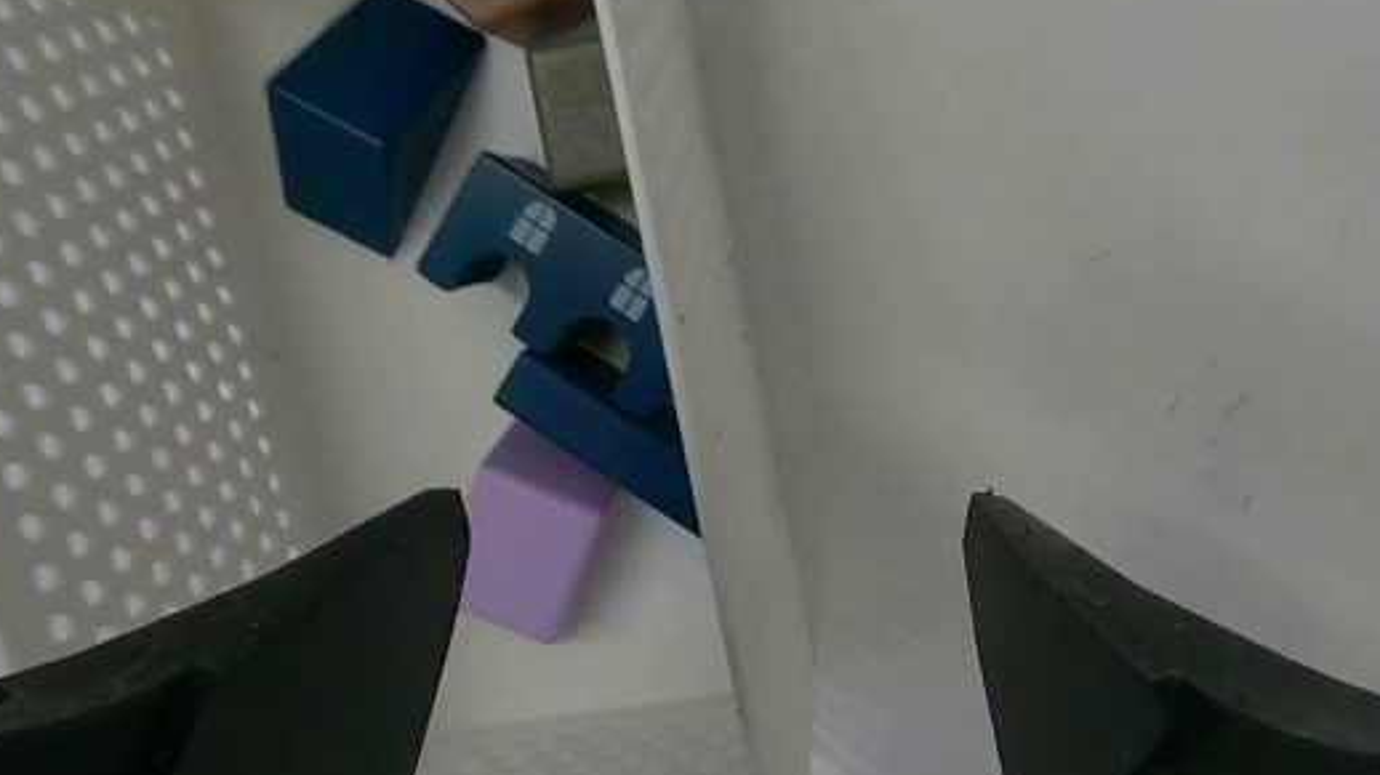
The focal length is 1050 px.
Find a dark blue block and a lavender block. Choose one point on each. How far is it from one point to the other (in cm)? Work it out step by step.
Dark blue block: at (363, 107), depth ≈ 21.5 cm
Lavender block: at (542, 502), depth ≈ 23.3 cm
Gap across the image ≈ 9.0 cm
Depth gap = 23.3 − 21.5 = 1.8 cm
Total distance = √(gap across the image² + depth gap²) = √(9.0² + 1.8²) = 9.2 cm
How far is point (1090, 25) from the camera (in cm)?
22.7
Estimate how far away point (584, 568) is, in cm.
23.6
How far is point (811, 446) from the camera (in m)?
0.25
